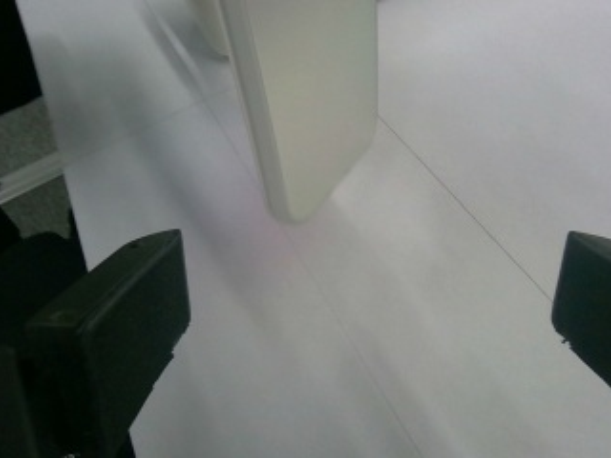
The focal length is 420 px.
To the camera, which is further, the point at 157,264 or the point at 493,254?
the point at 493,254

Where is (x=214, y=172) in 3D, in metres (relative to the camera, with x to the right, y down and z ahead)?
(-0.057, -0.036, 0.269)

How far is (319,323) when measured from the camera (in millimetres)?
207

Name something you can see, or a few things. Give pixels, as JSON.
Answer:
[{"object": "phone case", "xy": [316, 105]}]

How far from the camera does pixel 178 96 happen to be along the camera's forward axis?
31.3cm

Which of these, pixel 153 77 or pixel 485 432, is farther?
pixel 153 77

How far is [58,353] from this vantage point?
0.206 feet

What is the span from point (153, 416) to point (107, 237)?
11.2 centimetres

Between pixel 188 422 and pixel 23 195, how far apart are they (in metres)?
1.563

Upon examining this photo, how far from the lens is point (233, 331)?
0.213m

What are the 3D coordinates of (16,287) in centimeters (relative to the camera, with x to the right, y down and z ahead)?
(-18.0, 3.6, 26.9)

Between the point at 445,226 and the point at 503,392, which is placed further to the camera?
the point at 445,226

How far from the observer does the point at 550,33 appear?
285 mm

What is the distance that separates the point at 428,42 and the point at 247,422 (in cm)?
27.6

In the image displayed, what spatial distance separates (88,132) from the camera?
30.9 centimetres

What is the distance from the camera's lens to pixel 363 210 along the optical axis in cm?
23.6

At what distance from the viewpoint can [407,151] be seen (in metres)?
0.252

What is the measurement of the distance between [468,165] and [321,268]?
0.107 meters
